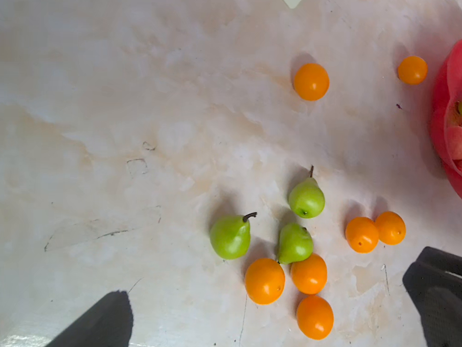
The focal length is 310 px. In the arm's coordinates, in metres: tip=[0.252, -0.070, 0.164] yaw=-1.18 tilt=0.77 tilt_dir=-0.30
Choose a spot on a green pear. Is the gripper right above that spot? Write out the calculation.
Green pear: pixel (295, 241)
Spot straight below the gripper: (157, 228)
Error right in the picture: about 0.107 m
Error up in the picture: about -0.016 m
Picture right, in the arm's axes = (cos(yaw), sin(yaw)) = (cos(-1.18), sin(-1.18)) = (0.381, -0.925)
Picture up, in the arm's axes = (-sin(yaw), cos(yaw)) = (0.925, 0.381)
Move = error right * picture right + error up * picture up = 0.107 * (0.381, -0.925) + (-0.016) * (0.925, 0.381) = (0.026, -0.105) m
Target = tip + move = (0.252, -0.070) + (0.026, -0.105) = (0.278, -0.175) m
Length of the move = sqrt(0.026^2 + (-0.105)^2) = 0.108 m
Lined up (within 0.02 m)? 0.108 >= 0.02, so no
